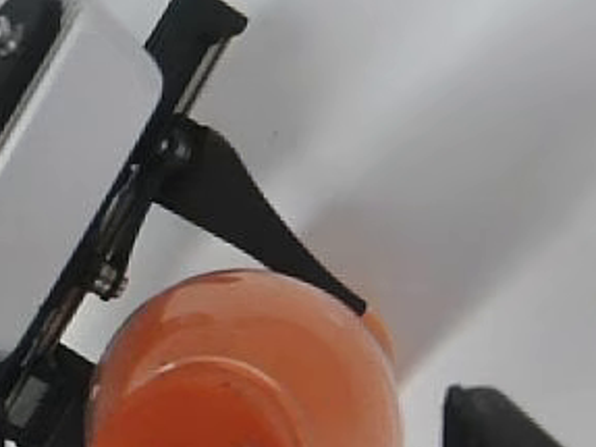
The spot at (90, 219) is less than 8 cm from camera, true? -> No.
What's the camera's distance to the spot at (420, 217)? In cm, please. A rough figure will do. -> 37 cm.
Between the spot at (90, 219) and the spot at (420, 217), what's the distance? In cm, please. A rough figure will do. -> 21 cm.
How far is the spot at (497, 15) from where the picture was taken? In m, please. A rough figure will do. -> 0.38 m.
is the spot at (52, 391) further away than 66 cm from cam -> No.
